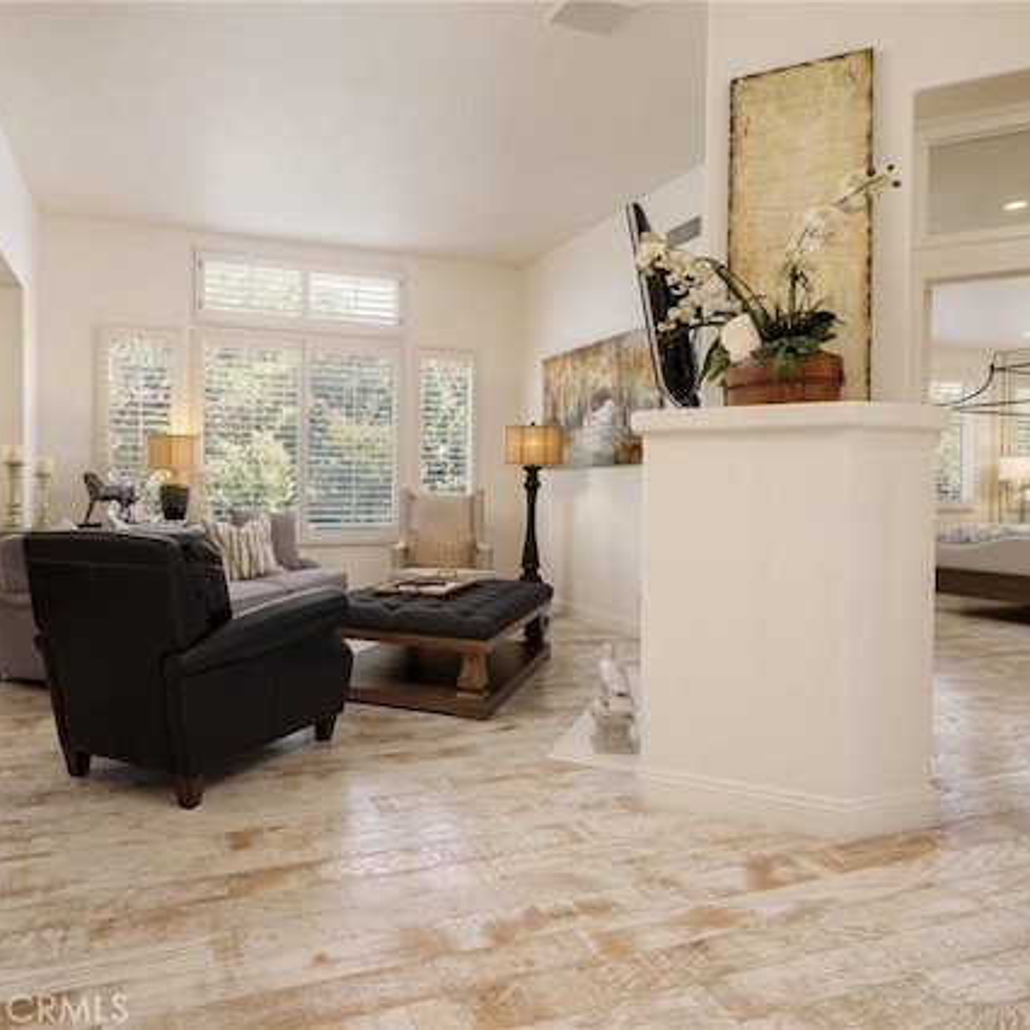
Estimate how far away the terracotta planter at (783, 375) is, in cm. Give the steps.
Opposite edges: (722, 380), (845, 375)
Physical size ≈ 37.6 cm
Size in the image = sqrt((845 - 722)^2 + (380 - 375)^2) = 123 px
Focal length ≈ 760 px
Depth = focal length * physical size / size in the image = 760 * 37.6 / 123 = 232.3 cm
